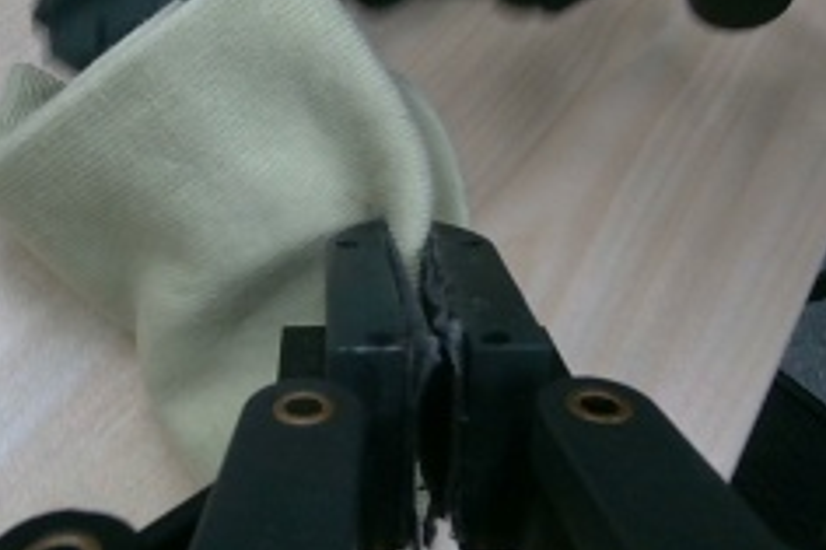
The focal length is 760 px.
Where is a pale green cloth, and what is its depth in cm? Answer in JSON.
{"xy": [176, 169], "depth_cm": 10.8}
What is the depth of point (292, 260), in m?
0.10
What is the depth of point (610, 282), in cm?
16.8
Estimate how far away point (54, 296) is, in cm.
13.3
